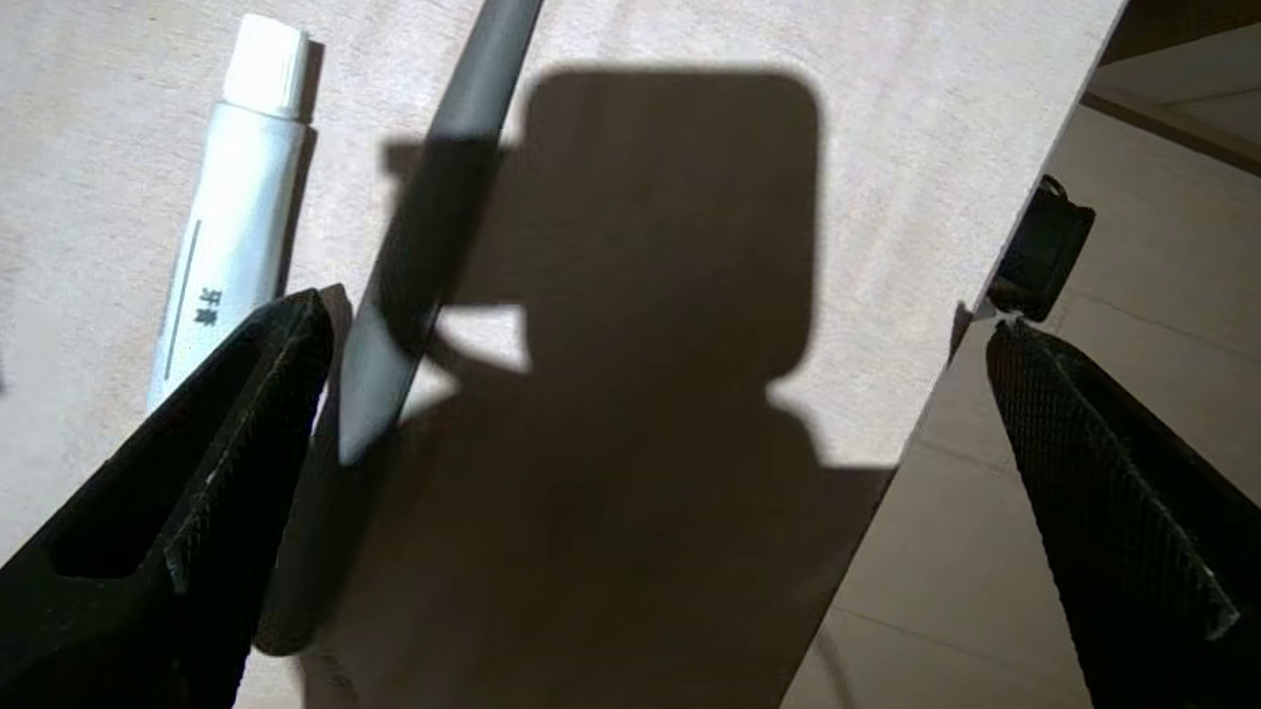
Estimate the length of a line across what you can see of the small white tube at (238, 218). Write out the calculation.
Actual size ~ 1.4 cm
Edges: (191, 207), (295, 231)
Size in pixels = sqrt((295 - 191)**2 + (231 - 207)**2) = 107 px
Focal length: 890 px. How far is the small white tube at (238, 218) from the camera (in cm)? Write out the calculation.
Depth = focal length * actual size / size in pixels = 890 * 1.4 / 107 = 11.6 cm
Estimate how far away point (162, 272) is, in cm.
13.4
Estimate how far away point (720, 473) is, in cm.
14.4
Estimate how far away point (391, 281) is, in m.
0.136
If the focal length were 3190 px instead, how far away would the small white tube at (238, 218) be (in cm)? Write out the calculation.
Depth = focal length * actual size / size in pixels = 3190 * 1.4 / 107 = 41.7 cm
